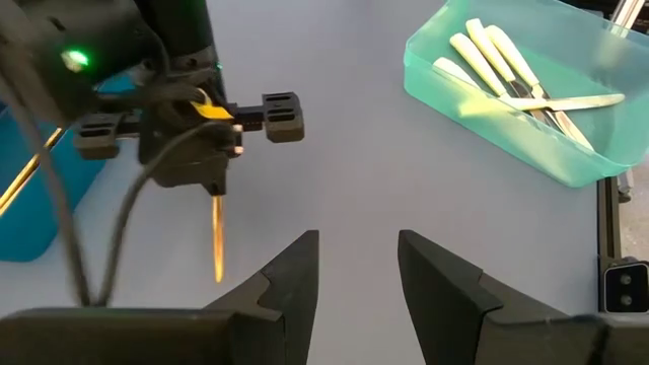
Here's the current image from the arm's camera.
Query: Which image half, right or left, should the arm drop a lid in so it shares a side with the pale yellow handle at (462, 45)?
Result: Right.
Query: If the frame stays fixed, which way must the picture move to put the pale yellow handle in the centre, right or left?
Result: Left.
